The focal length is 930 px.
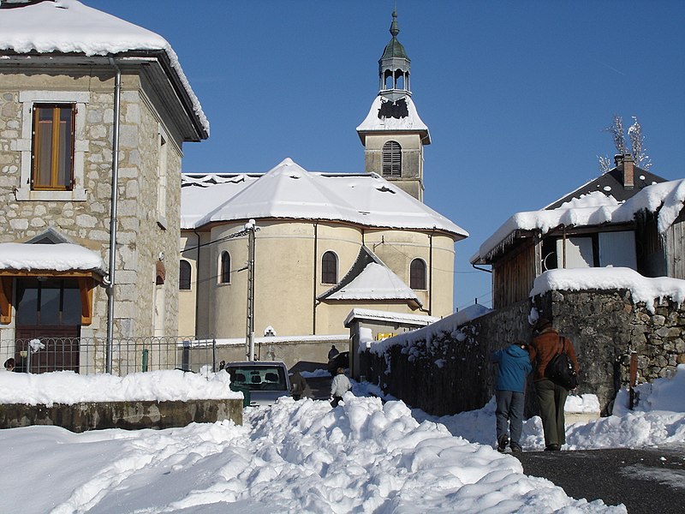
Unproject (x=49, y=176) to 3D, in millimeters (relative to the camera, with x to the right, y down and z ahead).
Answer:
(-5609, -1548, 17750)

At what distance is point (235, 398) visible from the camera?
12.6m

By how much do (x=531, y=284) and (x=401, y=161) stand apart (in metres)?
44.6

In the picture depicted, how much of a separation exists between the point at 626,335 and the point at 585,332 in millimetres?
619

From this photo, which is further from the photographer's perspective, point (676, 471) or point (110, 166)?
point (110, 166)

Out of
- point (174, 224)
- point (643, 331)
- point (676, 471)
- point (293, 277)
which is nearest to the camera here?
point (676, 471)

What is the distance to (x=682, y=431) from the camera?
455 inches

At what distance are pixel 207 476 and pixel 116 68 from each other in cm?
1095

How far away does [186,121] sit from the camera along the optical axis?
70.7ft

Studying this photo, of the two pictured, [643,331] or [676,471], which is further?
[643,331]

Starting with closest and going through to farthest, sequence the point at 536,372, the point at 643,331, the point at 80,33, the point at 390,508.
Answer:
the point at 390,508 < the point at 536,372 < the point at 643,331 < the point at 80,33

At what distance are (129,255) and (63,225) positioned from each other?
54.3 inches

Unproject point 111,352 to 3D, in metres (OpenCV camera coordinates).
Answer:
(-4.27, 1.77, 17.19)

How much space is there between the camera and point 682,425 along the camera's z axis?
11.7m

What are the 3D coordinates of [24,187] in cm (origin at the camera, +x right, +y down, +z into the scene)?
(-600, -132, 1752)

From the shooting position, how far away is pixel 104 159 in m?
17.6

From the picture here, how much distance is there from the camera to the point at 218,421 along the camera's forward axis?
41.1ft

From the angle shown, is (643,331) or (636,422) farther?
(643,331)

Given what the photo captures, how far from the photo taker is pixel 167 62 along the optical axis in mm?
17609

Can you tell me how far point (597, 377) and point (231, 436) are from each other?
19.1ft

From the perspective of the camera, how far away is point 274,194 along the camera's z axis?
156 feet

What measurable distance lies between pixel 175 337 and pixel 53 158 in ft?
16.1

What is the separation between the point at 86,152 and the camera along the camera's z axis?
17641 mm
